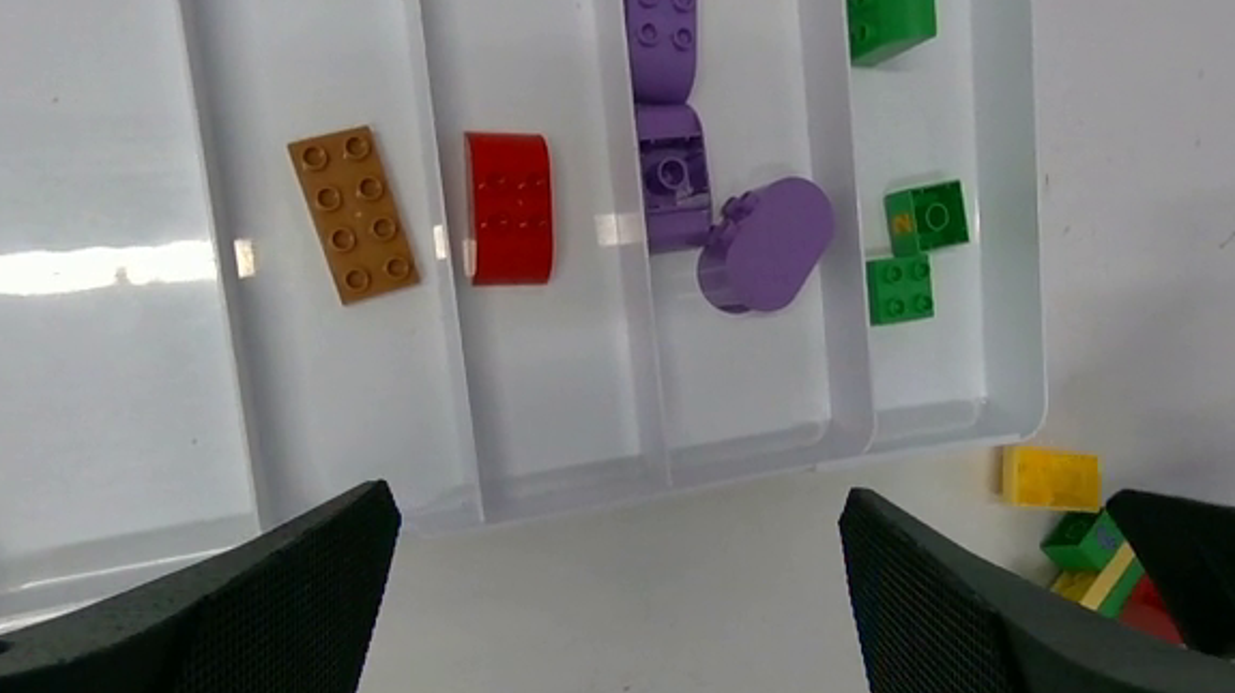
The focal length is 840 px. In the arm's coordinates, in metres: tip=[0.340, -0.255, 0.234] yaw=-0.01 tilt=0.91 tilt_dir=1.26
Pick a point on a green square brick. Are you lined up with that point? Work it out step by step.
Green square brick: at (896, 282)
Where the gripper would land, going straight down: (451, 428)
Offset right in the image ≈ 0.204 m
Offset up in the image ≈ 0.069 m
Image right, in the arm's axes = (cos(yaw), sin(yaw)) = (cos(-0.01), sin(-0.01)) = (1.000, -0.010)
Image up, in the arm's axes = (-sin(yaw), cos(yaw)) = (0.010, 1.000)
Move = offset right × image right + offset up × image up = 0.204 × (1.000, -0.010) + 0.069 × (0.010, 1.000) = (0.205, 0.067) m
Target = tip + move = (0.340, -0.255) + (0.205, 0.067) = (0.545, -0.188) m
Distance to move = √(0.205² + 0.067²) = 0.216 m
Lined up (within 0.02 m)? 0.216 ≥ 0.02, so no
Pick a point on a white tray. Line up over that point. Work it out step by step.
White tray: at (175, 389)
Where the gripper would land, going straight down: (451, 428)
Offset right in the image ≈ -0.103 m
Offset up in the image ≈ 0.015 m
Image right, in the arm's axes = (cos(yaw), sin(yaw)) = (cos(-0.01), sin(-0.01)) = (1.000, -0.010)
Image up, in the arm's axes = (-sin(yaw), cos(yaw)) = (0.010, 1.000)
Move = offset right × image right + offset up × image up = -0.103 × (1.000, -0.010) + 0.015 × (0.010, 1.000) = (-0.103, 0.016) m
Target = tip + move = (0.340, -0.255) + (-0.103, 0.016) = (0.237, -0.239) m
Distance to move = √((-0.103)² + 0.016²) = 0.104 m
Lined up to begin with (within 0.02 m)? 0.104 ≥ 0.02, so no
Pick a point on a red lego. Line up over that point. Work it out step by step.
Red lego: at (510, 164)
Where the gripper would land, going straight down: (451, 428)
Offset right in the image ≈ 0.019 m
Offset up in the image ≈ 0.106 m
Image right, in the arm's axes = (cos(yaw), sin(yaw)) = (cos(-0.01), sin(-0.01)) = (1.000, -0.010)
Image up, in the arm's axes = (-sin(yaw), cos(yaw)) = (0.010, 1.000)
Move = offset right × image right + offset up × image up = 0.019 × (1.000, -0.010) + 0.106 × (0.010, 1.000) = (0.020, 0.106) m
Target = tip + move = (0.340, -0.255) + (0.020, 0.106) = (0.360, -0.149) m
Distance to move = √(0.020² + 0.106²) = 0.108 m
Lined up to begin with (within 0.02 m)? 0.108 ≥ 0.02, so no
